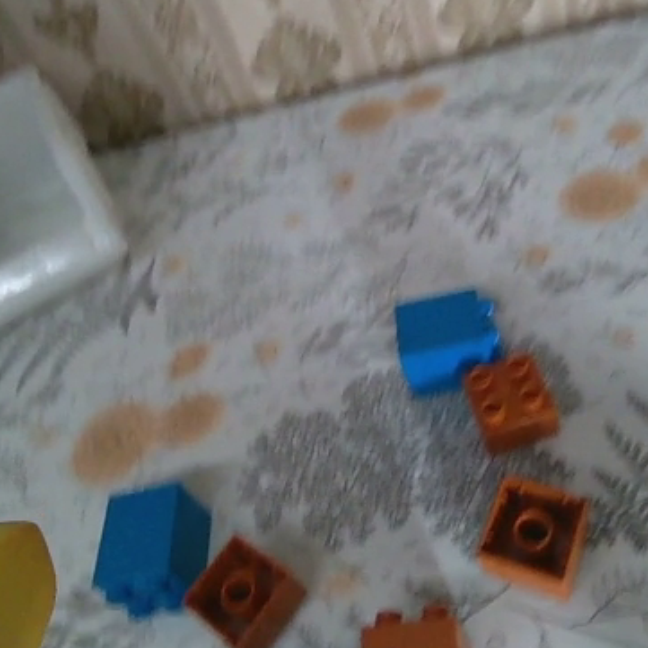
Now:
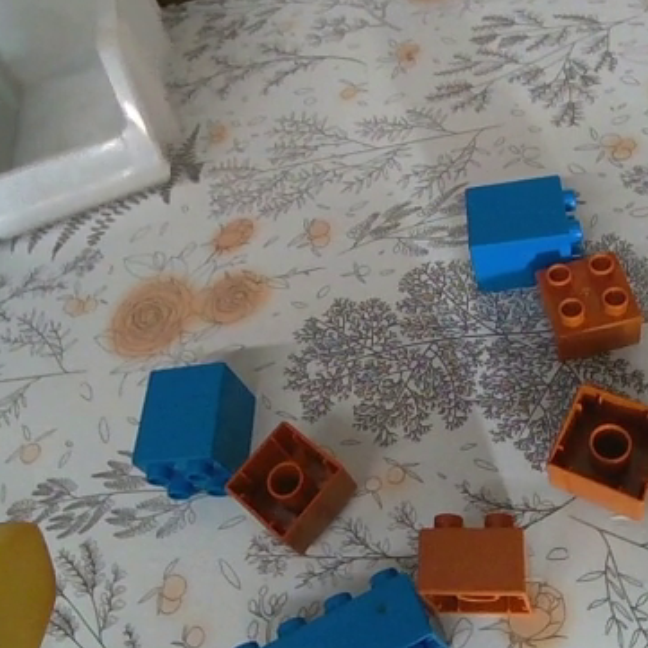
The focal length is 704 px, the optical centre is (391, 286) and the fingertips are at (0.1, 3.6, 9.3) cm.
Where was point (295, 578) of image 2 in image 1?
out of view
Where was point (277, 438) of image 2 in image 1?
[229, 552]
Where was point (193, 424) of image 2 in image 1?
[150, 545]
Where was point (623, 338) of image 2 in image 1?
[543, 431]
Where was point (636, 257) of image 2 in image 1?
[552, 355]
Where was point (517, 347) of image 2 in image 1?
[450, 447]
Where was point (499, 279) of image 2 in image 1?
[430, 385]
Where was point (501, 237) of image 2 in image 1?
[428, 347]
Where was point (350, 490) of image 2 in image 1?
[300, 597]
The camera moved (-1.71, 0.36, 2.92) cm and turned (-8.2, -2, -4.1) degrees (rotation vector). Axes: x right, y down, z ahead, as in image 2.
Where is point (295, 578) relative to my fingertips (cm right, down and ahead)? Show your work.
In image 1: out of view, so can't triangulate
Estimated depth ≈ 24.5 cm
Right of the camera = (x - centre x) * depth / focal length = (295 - 391) * 24.5 / 704 = -3.3 cm
Down from the camera = (y - centre y) * depth / focal length = (578 - 286) * 24.5 / 704 = 10.2 cm
Offset = (right, down, depth) - fingertips = (-3.3, 10.2, 24.5) - (0.1, 3.6, 9.3) = (-3.4, 6.6, 15.2) cm
Would the fingertips close on that exact spot? no
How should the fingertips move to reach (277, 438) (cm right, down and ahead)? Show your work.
In image 1: (229, 552)
Lens distortion: small
Corrected for the turn = (229, 552) rotated by (8.2, 2, 4.1) degrees = (247, 430)
Parallax in x = 247 - 277 = -30 px
Pixels from centre = 247 - 391 = -144 px
Depth = (focal length * move right - pixels from centre * move ahead) / parallax = (704 * (-1.71) - (-144) * 2.92) / (-30) = (-1203.84 - (-420.48)) / (-30) = -783.36 / (-30) = 26.1 cm
Right of the camera = (x - centre x) * depth / focal length = (277 - 391) * 26.1 / 704 = -4.2 cm
Down from the camera = (y - centre y) * depth / focal length = (438 - 286) * 26.1 / 704 = 5.6 cm
Offset = (right, down, depth) - fingertips = (-4.2, 5.6, 26.1) - (0.1, 3.6, 9.3) = (-4.3, 2.0, 16.8) cm
Would the fingertips close on that exact spot? no
